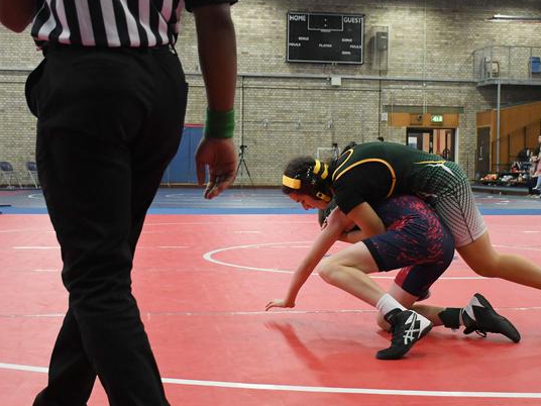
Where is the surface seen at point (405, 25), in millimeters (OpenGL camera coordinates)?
(4699, 6180, -26305)

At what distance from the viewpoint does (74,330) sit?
6.97 feet

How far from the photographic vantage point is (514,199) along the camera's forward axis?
62.8ft

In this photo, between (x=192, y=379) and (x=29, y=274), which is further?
(x=29, y=274)

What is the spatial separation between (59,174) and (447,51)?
26.3m

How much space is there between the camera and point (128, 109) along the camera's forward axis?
64.8 inches

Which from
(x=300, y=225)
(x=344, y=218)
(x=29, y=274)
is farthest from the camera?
(x=300, y=225)

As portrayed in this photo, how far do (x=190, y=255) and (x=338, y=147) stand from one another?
65.3 feet

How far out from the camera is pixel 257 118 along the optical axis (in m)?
25.9

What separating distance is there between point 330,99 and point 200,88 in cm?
444

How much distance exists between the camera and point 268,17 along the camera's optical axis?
84.2ft

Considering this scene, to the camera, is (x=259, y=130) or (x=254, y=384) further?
(x=259, y=130)

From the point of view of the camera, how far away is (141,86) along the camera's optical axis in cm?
166

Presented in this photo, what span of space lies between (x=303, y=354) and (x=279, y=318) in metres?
0.82

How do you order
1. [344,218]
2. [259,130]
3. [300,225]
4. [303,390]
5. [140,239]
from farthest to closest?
[259,130]
[300,225]
[140,239]
[344,218]
[303,390]

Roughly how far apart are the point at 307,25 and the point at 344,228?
22.5 metres

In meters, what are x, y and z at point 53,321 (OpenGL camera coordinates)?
(-1.15, -0.63, -4.16)

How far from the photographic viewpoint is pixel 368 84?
86.0 feet

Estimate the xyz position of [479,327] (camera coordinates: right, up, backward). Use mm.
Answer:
(1031, -614, -3731)

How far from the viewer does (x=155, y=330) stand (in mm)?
3885

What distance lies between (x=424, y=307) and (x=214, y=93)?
2.49 meters

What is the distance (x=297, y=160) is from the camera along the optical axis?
3.89 meters

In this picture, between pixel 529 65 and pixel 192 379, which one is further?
pixel 529 65
